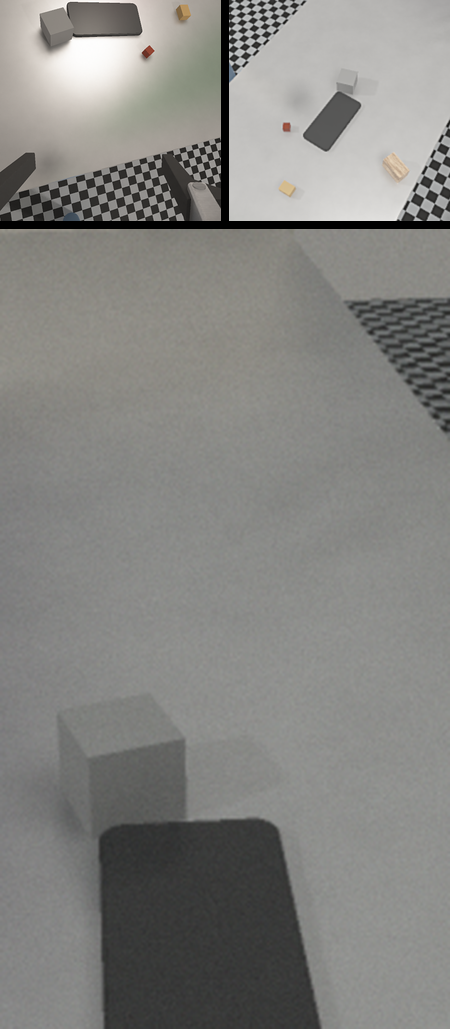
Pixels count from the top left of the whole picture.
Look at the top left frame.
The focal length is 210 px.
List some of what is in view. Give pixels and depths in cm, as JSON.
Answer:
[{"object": "phone", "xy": [104, 19], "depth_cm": 42.7}, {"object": "block", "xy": [56, 26], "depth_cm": 36.1}]

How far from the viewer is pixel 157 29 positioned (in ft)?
1.541

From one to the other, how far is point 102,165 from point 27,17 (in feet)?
1.025

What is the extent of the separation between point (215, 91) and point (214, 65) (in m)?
0.067

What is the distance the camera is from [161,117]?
42.8cm

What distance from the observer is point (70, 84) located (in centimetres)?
38.9

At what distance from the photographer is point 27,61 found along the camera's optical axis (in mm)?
375

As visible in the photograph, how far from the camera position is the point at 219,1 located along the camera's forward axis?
0.543 metres

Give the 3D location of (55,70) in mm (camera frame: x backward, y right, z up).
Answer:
(-386, -103, 75)

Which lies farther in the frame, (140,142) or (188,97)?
(188,97)

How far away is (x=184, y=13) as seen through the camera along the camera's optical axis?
1.574ft

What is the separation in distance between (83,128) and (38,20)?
0.741 ft

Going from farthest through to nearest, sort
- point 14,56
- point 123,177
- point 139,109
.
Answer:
point 123,177 → point 139,109 → point 14,56

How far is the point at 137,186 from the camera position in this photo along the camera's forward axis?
4.159 feet

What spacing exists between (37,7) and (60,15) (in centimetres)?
7.0

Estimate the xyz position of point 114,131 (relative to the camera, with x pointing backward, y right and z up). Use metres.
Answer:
(-0.394, 0.008, -0.039)

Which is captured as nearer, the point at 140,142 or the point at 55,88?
the point at 55,88

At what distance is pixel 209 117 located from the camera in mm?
462
